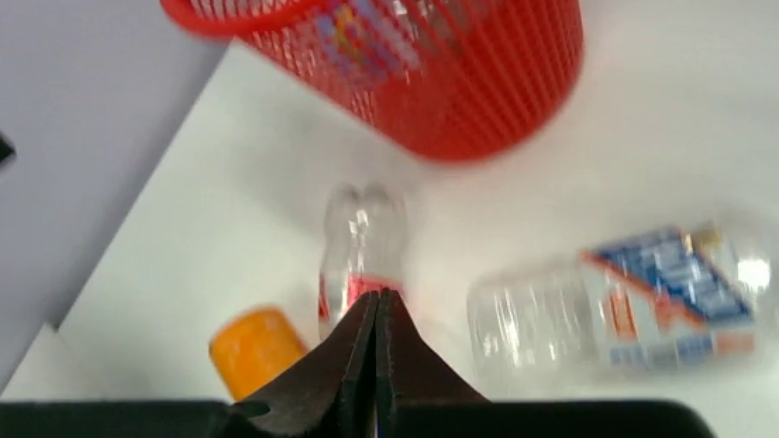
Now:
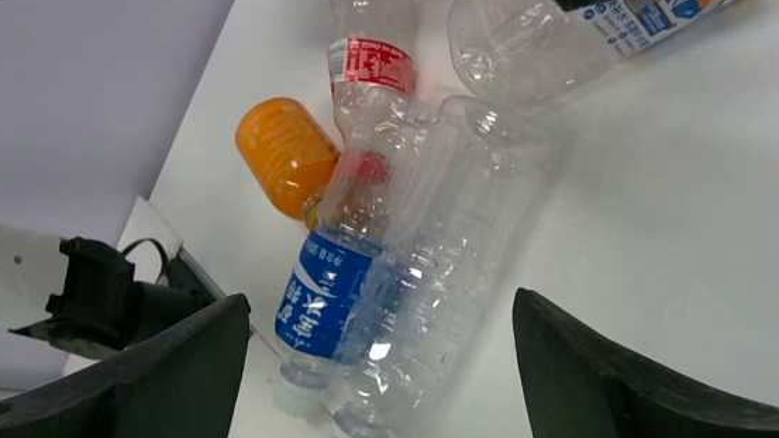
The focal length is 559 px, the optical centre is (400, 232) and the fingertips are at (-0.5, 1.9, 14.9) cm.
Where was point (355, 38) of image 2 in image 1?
[355, 272]
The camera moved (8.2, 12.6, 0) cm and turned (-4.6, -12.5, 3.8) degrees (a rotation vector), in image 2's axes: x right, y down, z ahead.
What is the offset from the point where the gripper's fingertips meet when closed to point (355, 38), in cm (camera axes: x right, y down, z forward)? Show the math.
Same point in image 1: (355, 272)
Lens distortion: small
Without the rotation = (355, 272) rotated by (4.6, 12.5, -3.8) degrees = (479, 226)
Disparity in y = 226 − 38 = 188 px
Pixels from centre = 226 − 232 = -6 px
Depth = (focal length × move down − pixels from centre × move ahead) ÷ disparity = (559 × 12.6 − (-6) × 0) ÷ 188 = (7043.4 − 0) ÷ 188 = 7043.4 ÷ 188 = 37.5 cm
Right of the camera = (x − centre x) × depth ÷ focal length = (355 − 400) × 37.5 ÷ 559 = -3.0 cm
Down from the camera = (y − centre y) × depth ÷ focal length = (38 − 232) × 37.5 ÷ 559 = -13.0 cm
Offset = (right, down, depth) − fingertips = (-3.0, -13.0, 37.5) − (-0.5, 1.9, 14.9) = (-2.5, -14.9, 22.6) cm
Between the fingers? no
